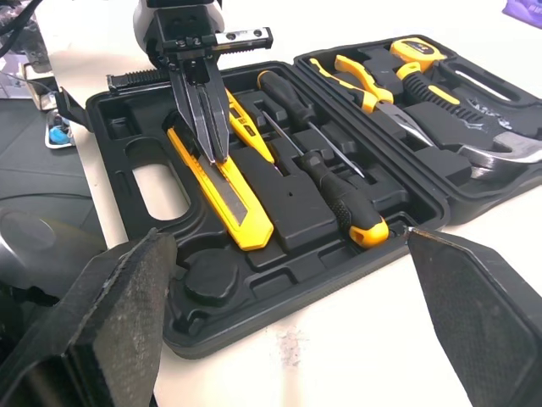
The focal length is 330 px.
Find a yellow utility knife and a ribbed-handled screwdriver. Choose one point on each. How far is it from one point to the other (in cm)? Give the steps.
Yellow utility knife: pixel (233, 199), depth ≈ 21.5 cm
Ribbed-handled screwdriver: pixel (339, 199), depth ≈ 21.7 cm
Gap across the image ≈ 6.9 cm
Depth gap = 21.7 − 21.5 = 0.2 cm
Total distance = √(gap across the image² + depth gap²) = √(6.9² + 0.2²) = 6.9 cm
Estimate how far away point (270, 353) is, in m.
0.171
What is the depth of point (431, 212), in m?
0.218
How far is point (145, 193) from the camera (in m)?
0.236
